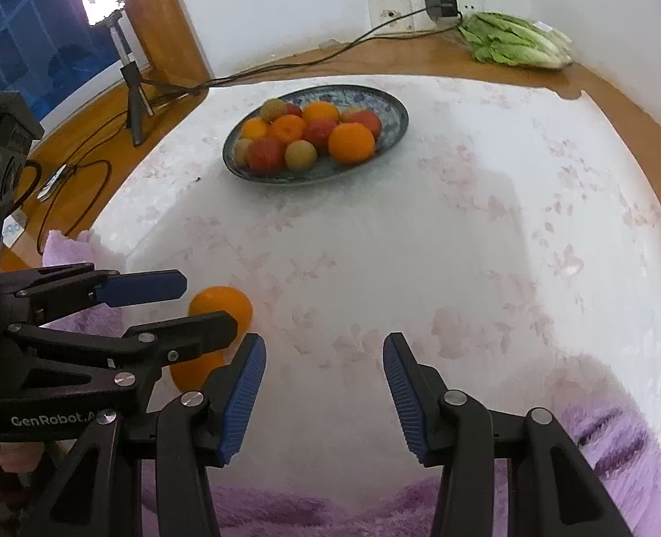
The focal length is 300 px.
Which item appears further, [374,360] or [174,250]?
[174,250]

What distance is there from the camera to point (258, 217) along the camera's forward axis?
22.8 cm

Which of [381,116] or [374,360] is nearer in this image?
[374,360]

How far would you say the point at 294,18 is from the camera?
42.4 centimetres

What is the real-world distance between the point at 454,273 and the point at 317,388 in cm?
10.3

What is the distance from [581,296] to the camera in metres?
0.14

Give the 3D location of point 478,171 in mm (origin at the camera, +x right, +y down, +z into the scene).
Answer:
(119, -77, 215)

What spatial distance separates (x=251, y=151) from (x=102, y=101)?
52.4cm

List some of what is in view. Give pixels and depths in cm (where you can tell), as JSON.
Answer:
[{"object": "oranges", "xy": [222, 307]}, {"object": "tripod lamp", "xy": [128, 79], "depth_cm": 35.9}]

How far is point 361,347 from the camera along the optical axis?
0.16 m

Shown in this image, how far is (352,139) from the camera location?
0.675ft

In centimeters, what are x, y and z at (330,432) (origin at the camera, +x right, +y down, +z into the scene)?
(0.0, 8.2, 13.7)

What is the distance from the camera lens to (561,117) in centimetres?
23.9

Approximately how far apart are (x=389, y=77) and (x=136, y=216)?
357 mm

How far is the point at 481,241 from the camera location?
7.10 inches

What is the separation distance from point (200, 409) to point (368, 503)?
102mm

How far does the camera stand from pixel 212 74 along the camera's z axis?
47.2 centimetres

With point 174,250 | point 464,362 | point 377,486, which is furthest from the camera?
point 174,250
